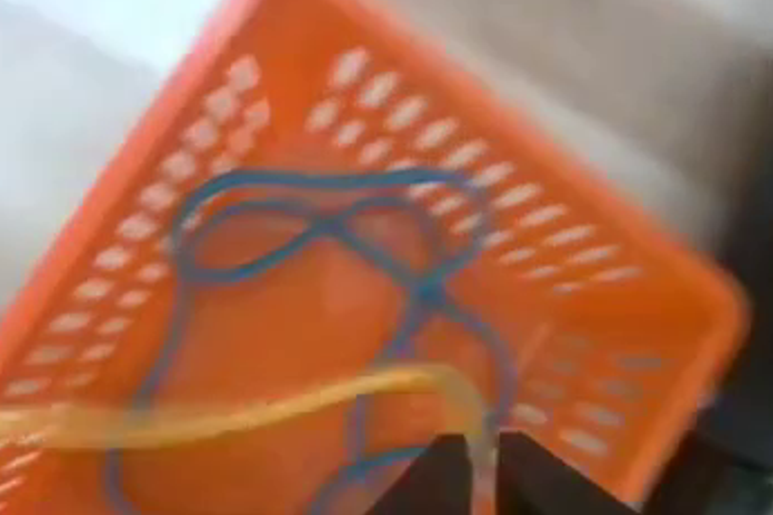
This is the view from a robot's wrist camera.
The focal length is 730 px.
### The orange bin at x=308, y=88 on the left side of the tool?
Yes

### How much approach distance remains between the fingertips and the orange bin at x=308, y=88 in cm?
7.2 centimetres

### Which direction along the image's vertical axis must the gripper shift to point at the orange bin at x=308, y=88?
Up

